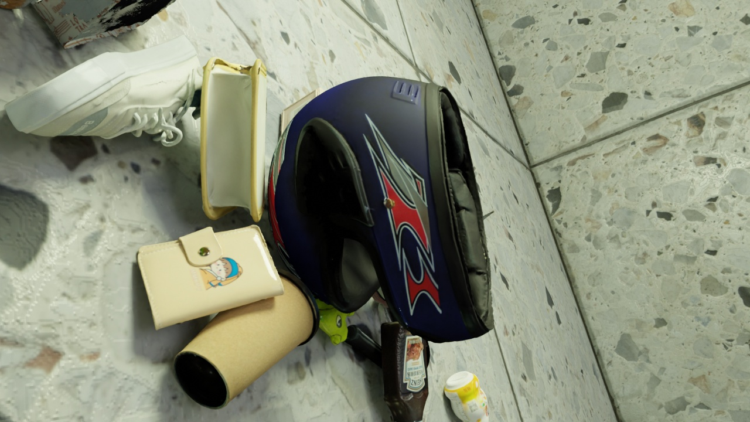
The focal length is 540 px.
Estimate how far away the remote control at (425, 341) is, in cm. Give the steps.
Edges: (387, 307), (429, 362)
Real size parallel to the image plane ≈ 11.4 cm
Size in pixels = √((429 − 387)² + (362 − 307)²) = 69 px
Depth = focal length × real size ÷ size in pixels = 540 × 11.4 ÷ 69 = 89.2 cm
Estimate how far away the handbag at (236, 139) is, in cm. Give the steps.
Edges: (220, 58), (216, 219)
Real size parallel to the image plane ≈ 17.9 cm
Size in pixels = √((220 − 216)² + (219 − 58)²) = 161 px
Depth = focal length × real size ÷ size in pixels = 540 × 17.9 ÷ 161 = 60.0 cm
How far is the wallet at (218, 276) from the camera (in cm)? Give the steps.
Edges: (145, 289), (269, 253)
Real size parallel to the image plane ≈ 11.9 cm
Size in pixels = √((269 − 145)² + (289 − 253)²) = 129 px
Depth = focal length × real size ÷ size in pixels = 540 × 11.9 ÷ 129 = 49.8 cm
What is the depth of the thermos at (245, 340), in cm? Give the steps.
Edges: (182, 389), (309, 291)
Real size parallel to the image plane ≈ 15.4 cm
Size in pixels = √((309 − 182)² + (389 − 291)²) = 160 px
Depth = focal length × real size ÷ size in pixels = 540 × 15.4 ÷ 160 = 52.0 cm
